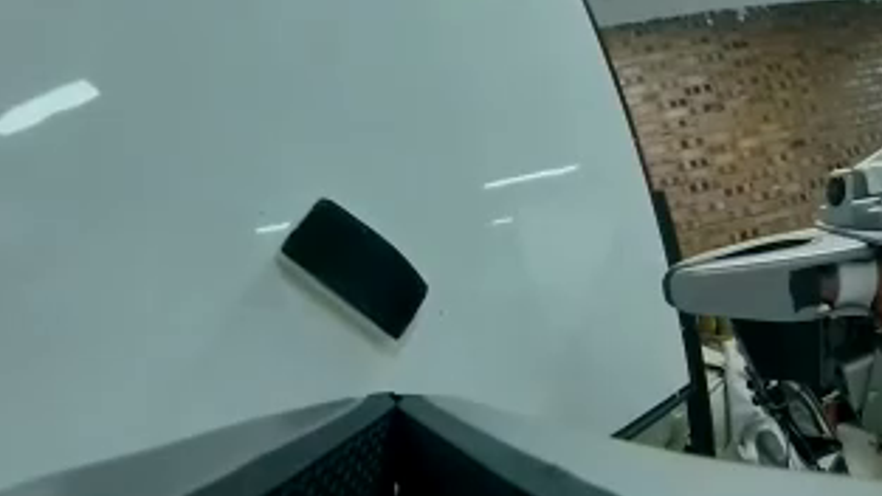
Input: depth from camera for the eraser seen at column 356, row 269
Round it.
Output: Roughly 33 centimeters
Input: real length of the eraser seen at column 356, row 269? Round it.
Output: Roughly 12 centimeters
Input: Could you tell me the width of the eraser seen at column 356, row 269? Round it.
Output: Roughly 7 centimeters
